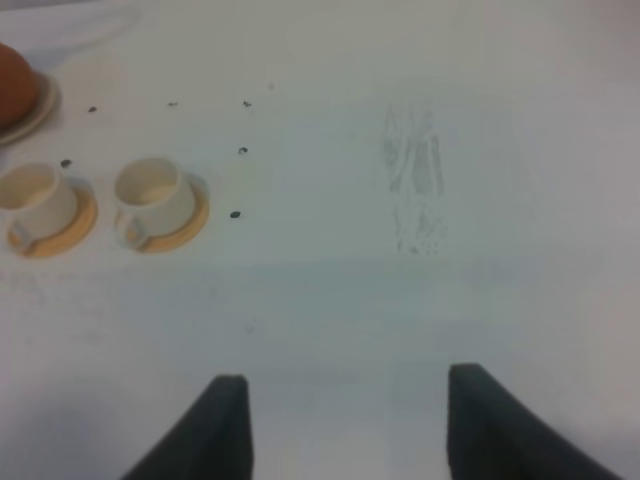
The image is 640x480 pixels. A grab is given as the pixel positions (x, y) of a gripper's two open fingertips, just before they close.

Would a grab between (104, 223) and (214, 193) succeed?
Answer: Yes

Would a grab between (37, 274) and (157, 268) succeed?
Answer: No

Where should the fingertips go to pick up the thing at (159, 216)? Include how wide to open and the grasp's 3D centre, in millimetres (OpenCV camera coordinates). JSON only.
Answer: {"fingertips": [[108, 233], [206, 189]], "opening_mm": 80, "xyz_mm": [-124, -26, 468]}

